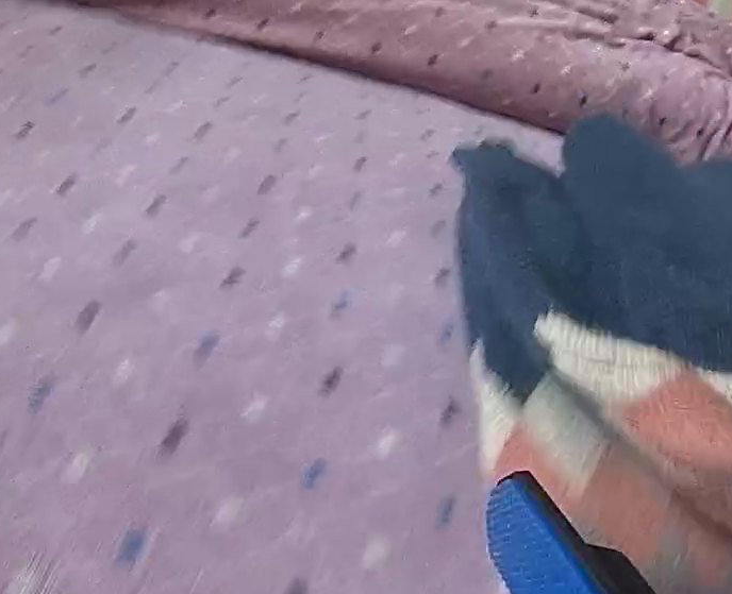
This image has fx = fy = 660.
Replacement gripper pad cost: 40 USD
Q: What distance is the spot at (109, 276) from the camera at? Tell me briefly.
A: Somewhere near 278 mm.
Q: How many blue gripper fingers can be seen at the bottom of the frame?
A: There is one in view.
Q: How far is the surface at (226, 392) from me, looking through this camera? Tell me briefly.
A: 248 mm, roughly.
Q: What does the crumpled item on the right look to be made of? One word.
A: Fabric
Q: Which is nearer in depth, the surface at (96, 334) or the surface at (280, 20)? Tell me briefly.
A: Going with the surface at (96, 334).
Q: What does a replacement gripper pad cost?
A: 40 USD
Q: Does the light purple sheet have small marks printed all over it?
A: Yes, it does.
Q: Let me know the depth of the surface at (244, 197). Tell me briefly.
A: 363 mm.
